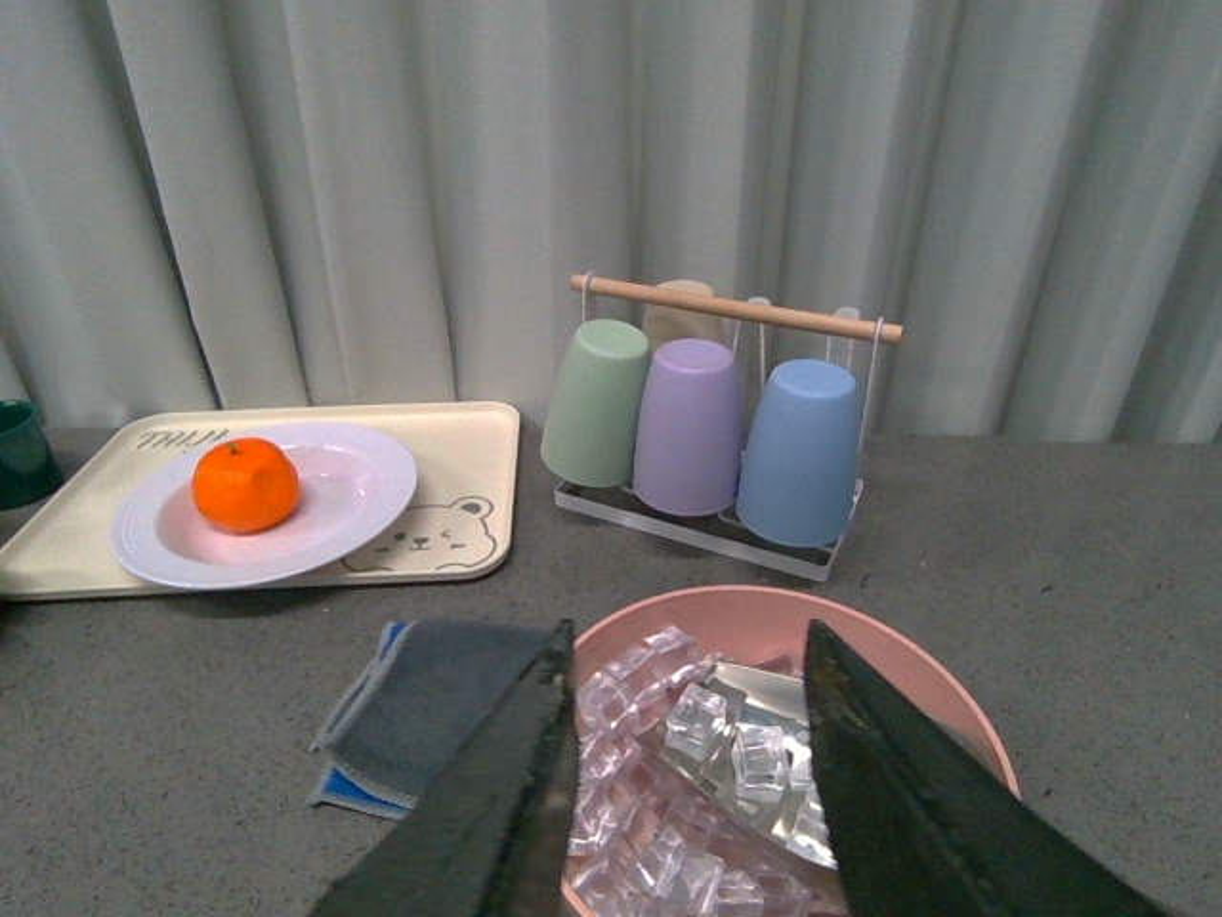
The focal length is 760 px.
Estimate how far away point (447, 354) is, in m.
0.748
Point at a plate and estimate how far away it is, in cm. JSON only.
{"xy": [354, 469], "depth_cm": 66.7}
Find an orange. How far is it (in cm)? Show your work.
Pixel: (243, 482)
Opposite edges: (245, 438), (245, 532)
Apparent span = 532 − 438 = 94 px
Real span ≈ 7.4 cm
Depth = focal length × real span ÷ apparent span = 760 × 7.4 ÷ 94 = 59.8 cm
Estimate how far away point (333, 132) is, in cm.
60.0
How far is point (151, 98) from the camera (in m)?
0.576
